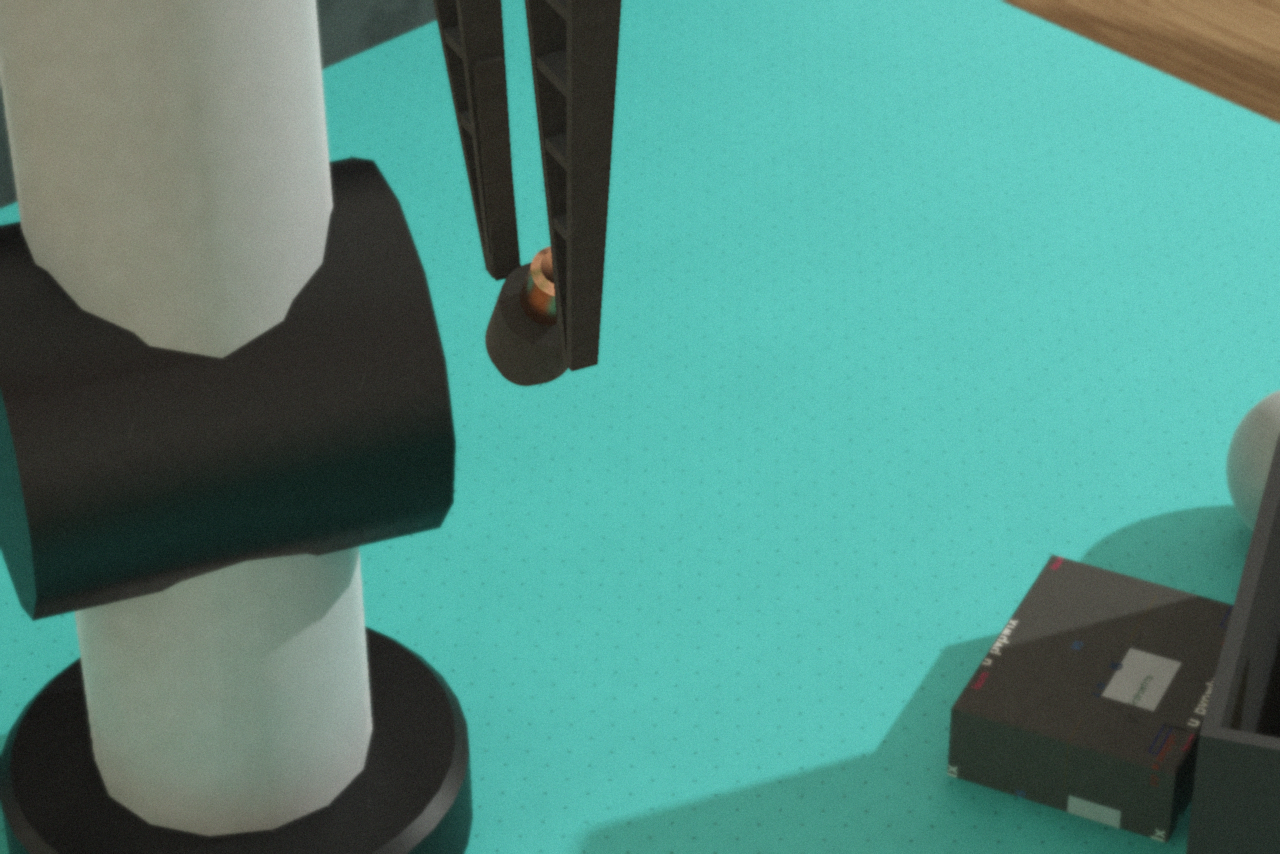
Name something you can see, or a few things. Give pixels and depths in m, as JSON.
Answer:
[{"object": "plug", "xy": [526, 325], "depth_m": 0.554}]

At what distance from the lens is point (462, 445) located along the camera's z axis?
117.6 centimetres

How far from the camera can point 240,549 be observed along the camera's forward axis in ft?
2.917

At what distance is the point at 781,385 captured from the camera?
1.206 m

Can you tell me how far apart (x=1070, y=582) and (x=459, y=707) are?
20.4cm

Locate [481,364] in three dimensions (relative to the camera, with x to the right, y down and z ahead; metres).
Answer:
(-0.059, -0.023, 1.219)

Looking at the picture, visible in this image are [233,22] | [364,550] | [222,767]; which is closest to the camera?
[233,22]

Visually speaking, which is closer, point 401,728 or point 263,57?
point 263,57

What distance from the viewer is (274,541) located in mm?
892

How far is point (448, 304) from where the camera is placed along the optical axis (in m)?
1.253

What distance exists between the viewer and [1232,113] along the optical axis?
1367mm

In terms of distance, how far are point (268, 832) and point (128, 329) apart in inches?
6.89

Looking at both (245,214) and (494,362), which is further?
(245,214)

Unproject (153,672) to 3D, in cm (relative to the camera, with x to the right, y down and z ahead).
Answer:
(-13.7, 6.9, 92.5)

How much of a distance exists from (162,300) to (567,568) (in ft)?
0.961

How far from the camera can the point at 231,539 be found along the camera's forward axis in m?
0.885

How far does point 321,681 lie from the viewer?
37.05 inches

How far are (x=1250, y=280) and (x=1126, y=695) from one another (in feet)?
0.970
